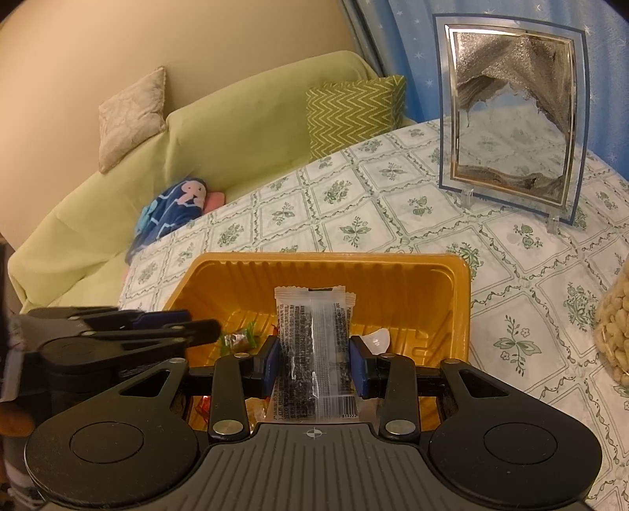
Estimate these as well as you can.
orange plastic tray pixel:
(x=322, y=258)
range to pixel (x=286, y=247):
37.1 cm.
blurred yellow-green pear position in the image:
Not in frame.
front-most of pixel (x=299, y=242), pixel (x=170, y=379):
Pixel (x=170, y=379).
